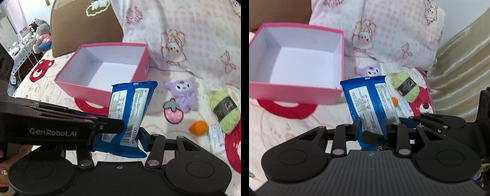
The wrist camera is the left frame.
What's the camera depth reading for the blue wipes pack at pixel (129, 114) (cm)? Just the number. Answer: 14.6
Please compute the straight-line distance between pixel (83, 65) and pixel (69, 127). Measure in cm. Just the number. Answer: 46.3
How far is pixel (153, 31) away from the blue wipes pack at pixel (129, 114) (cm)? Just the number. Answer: 33.1
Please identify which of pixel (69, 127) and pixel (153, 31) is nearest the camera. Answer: pixel (69, 127)
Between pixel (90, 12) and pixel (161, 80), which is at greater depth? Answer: pixel (90, 12)
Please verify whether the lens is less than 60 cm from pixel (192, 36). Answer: yes
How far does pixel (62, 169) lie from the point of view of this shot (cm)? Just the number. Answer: 4.5
